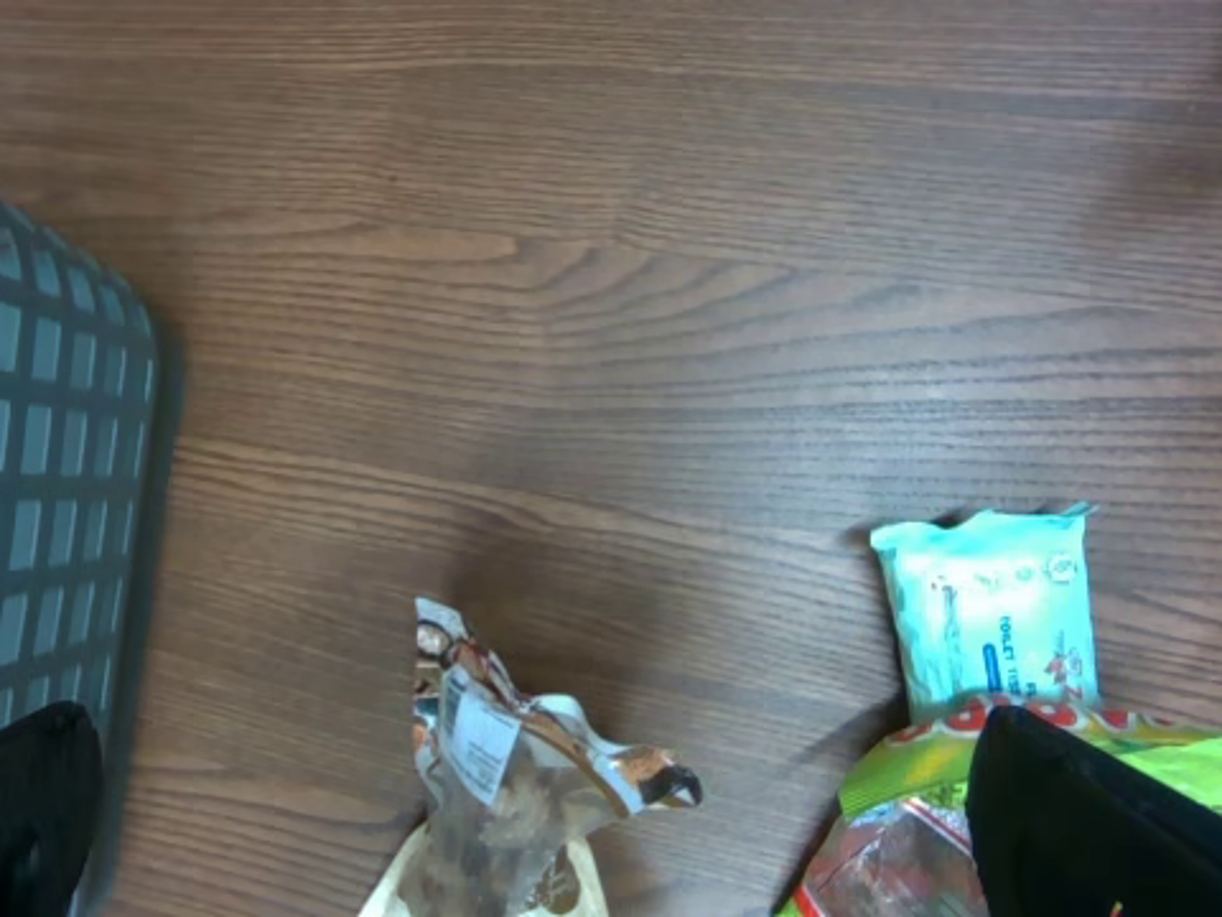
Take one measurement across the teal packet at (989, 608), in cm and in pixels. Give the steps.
True size ~ 7.1 cm
Opposite edges: (980, 513), (998, 691)
Size in the image = sqrt((998 - 980)**2 + (691 - 513)**2) = 179 px
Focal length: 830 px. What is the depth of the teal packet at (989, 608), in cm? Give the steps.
Depth = focal length * true size / size in the image = 830 * 7.1 / 179 = 32.9 cm
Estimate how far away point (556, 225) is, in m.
0.399
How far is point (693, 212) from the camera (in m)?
0.388
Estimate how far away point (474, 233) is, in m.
0.407
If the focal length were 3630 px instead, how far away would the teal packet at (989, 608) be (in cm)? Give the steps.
Depth = focal length * true size / size in the image = 3630 * 7.1 / 179 = 144.0 cm
